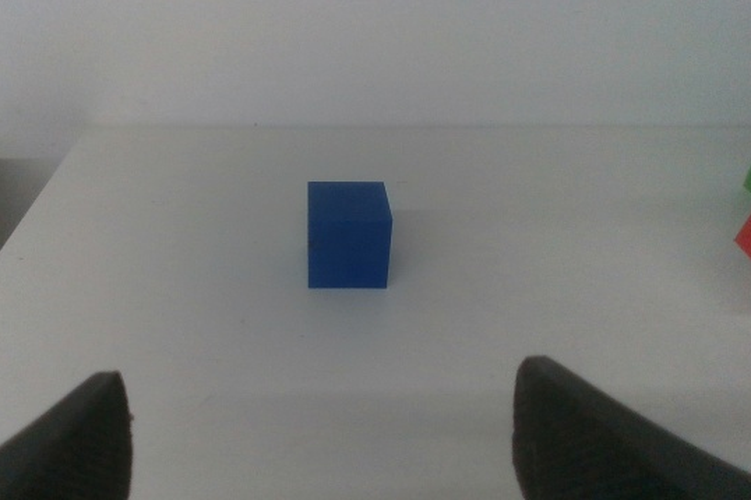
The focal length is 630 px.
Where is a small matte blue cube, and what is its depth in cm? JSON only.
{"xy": [349, 208], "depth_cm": 37.8}
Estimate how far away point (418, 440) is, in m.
0.298
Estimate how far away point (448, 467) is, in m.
0.286
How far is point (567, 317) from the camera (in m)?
0.375
